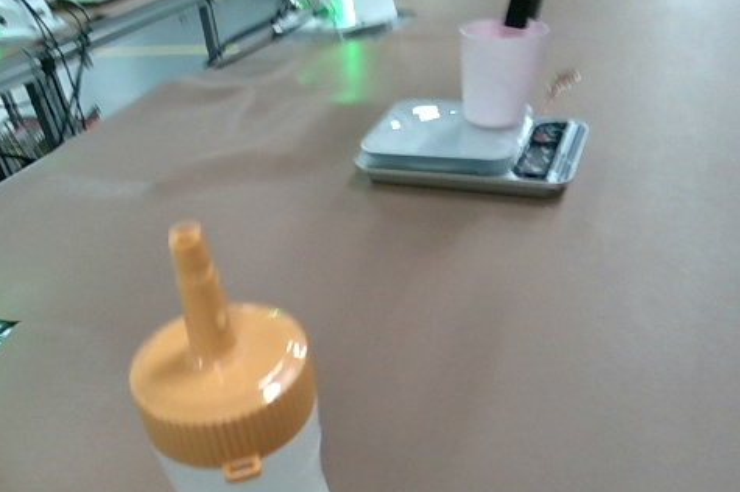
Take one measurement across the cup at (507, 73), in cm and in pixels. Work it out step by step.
True size ≈ 7.0 cm
Edge pixels: (461, 73), (539, 73)
Size in the image = 539 − 461 = 78 px
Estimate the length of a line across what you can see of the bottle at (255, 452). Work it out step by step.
True size ≈ 4.7 cm
Edge pixels: (170, 480), (320, 432)
Size in the image = √((320 − 170)² + (480 − 432)²) = 157 px
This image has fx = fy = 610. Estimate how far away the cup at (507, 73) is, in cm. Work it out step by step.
Distance = focal length × true size ÷ size in the image = 610 × 7.0 ÷ 78 = 54.7 cm
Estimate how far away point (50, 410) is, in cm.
40.6
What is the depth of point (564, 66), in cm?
80.2
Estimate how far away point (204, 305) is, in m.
0.159
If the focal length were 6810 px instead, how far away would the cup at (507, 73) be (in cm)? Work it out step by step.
Distance = focal length × true size ÷ size in the image = 6810 × 7.0 ÷ 78 = 611.2 cm
